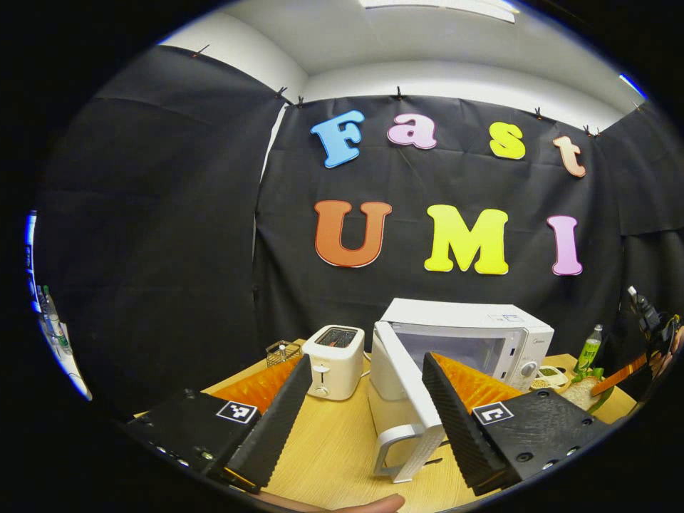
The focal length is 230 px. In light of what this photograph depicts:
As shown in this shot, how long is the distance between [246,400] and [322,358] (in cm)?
37.5

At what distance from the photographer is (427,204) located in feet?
2.629

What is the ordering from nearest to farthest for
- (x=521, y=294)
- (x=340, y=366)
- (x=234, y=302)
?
(x=340, y=366), (x=521, y=294), (x=234, y=302)

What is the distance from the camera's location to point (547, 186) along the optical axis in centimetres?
61.5

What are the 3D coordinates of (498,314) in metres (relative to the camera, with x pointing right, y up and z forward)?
(0.381, -0.164, 0.448)

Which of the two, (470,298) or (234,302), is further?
(234,302)

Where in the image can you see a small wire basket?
(280, 350)

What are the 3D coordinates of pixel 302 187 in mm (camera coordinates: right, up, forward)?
(-174, 332, 919)

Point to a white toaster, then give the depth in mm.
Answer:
[335,360], 415 mm

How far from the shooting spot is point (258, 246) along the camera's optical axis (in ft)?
3.058

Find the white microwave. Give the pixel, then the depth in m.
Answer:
(484, 335), 0.365 m

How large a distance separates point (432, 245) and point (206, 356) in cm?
101.8

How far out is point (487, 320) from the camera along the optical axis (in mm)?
411

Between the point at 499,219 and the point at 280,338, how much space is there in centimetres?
106.1

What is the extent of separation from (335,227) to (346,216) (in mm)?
65

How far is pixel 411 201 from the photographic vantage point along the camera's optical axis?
0.819 m

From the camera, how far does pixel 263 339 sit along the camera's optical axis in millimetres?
948

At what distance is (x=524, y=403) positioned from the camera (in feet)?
0.162

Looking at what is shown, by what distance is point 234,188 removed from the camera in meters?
0.819

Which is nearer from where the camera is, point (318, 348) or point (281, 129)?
point (318, 348)
